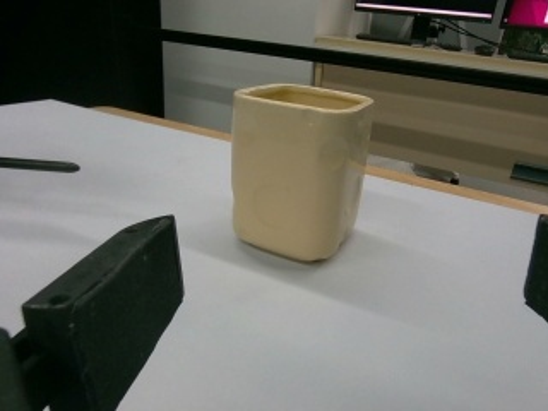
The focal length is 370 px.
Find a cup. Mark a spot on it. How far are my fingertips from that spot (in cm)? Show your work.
Where the fingertips would meet: pixel (350, 227), depth ≈ 11.2 cm
Cup: pixel (300, 172), depth ≈ 22.7 cm
Ahead = object depth − fingertip depth = 22.7 − 11.2 = 11.5 cm
Right of the fingertips ≈ -2.1 cm
Down from the fingertips ≈ -2.7 cm
Distance = √(ahead² + right² + down²) = √(11.5² + (-2.1)² + (-2.7)²) = 12.0 cm
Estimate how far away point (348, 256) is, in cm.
27.8
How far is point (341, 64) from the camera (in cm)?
113.0
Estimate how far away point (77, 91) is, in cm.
138.9
